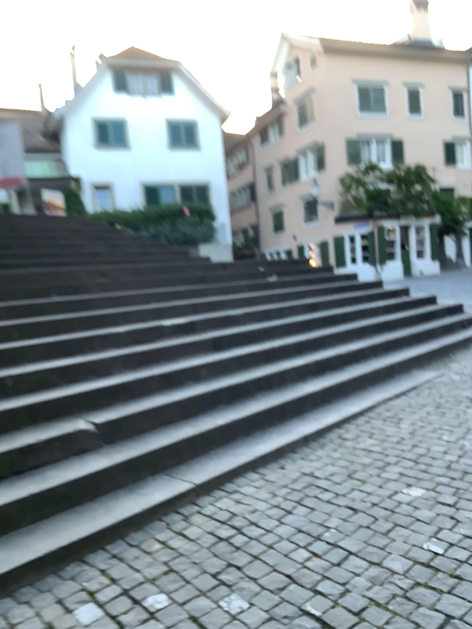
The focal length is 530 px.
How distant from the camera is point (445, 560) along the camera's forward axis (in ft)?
7.23

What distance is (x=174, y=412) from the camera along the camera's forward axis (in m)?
3.73

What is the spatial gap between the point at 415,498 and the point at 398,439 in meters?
0.87

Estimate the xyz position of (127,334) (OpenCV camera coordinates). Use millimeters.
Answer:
(-960, 238, 4758)

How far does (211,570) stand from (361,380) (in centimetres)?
300

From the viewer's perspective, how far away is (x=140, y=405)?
3.61 m

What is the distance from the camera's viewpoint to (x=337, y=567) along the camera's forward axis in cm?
220

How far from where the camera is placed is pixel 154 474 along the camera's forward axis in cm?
309

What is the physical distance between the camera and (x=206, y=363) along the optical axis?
4512 mm

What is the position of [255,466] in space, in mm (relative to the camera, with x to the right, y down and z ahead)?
(128, 982, 3270)

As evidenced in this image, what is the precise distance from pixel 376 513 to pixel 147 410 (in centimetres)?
169

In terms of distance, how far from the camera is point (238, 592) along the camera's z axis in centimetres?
209

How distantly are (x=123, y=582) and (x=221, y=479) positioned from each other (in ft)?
3.19

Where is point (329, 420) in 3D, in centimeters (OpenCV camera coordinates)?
(71, 84, 397)

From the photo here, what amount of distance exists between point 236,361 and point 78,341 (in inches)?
53.5

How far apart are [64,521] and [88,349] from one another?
6.09ft

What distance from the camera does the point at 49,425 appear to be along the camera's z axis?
3.21 metres

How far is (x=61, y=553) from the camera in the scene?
2.35m
